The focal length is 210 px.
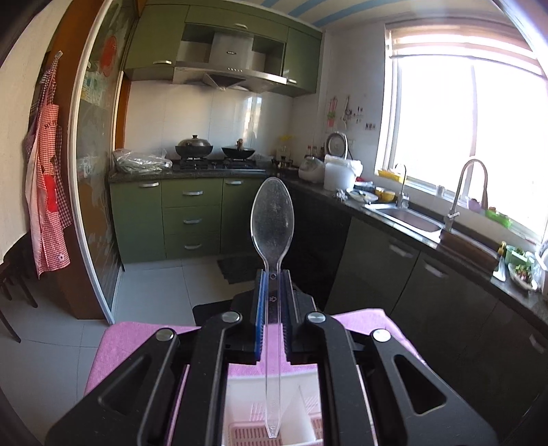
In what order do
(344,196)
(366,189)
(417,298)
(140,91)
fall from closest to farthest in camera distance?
(417,298)
(344,196)
(366,189)
(140,91)

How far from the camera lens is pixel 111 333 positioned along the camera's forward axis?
0.872 feet

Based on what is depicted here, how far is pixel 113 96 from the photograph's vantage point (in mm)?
1017

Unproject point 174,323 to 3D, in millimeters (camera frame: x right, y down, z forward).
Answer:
(-604, 608, 1107)

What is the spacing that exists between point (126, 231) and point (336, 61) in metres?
2.40

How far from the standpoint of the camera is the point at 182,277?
1.54m

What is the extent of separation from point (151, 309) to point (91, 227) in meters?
0.65

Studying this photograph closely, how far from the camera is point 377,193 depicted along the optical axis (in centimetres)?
120.1

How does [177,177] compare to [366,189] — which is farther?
[177,177]

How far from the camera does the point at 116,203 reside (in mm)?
1221

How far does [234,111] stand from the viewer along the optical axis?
1.87 metres

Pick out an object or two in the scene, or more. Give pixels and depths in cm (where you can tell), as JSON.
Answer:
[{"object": "white utensil holder", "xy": [240, 395], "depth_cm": 11.9}, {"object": "clear plastic spoon", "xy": [272, 220]}, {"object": "sink", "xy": [408, 216], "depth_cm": 107.2}]

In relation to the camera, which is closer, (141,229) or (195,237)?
(141,229)

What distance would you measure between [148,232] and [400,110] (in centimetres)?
218.7

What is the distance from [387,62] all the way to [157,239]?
2.35 m

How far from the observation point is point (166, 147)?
1680 millimetres

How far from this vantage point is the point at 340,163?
3.950 feet

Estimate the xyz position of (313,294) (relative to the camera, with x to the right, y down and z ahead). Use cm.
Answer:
(28.1, 45.9, 133.8)
